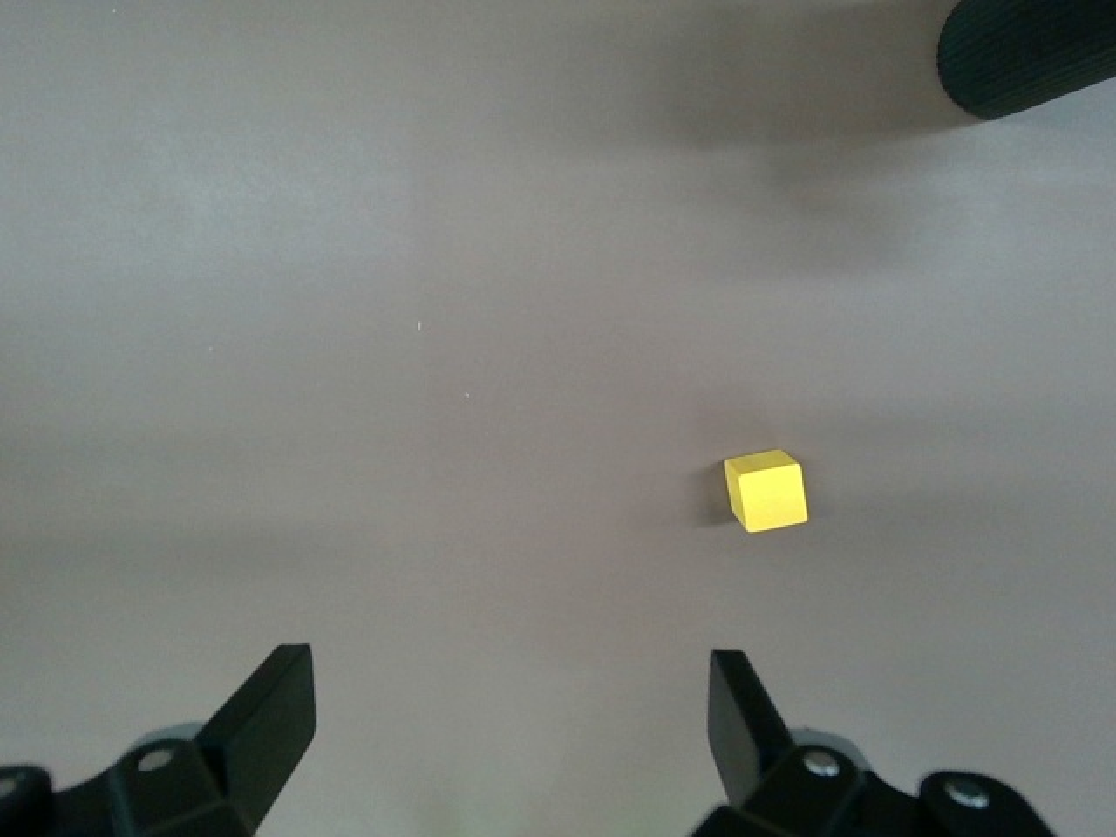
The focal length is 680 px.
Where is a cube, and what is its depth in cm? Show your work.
Pixel: (768, 489)
Endpoints: (759, 451), (773, 529)
Apparent size = √((773 - 759)² + (529 - 451)²) = 79 px
Actual size ≈ 6.4 cm
Distance from the camera = focal length × actual size / apparent size = 680 × 6.4 / 79 = 55.1 cm
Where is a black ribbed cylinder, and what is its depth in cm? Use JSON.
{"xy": [1029, 58], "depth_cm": 41.1}
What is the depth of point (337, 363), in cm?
55.5
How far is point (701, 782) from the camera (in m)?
0.634
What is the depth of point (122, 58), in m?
0.507
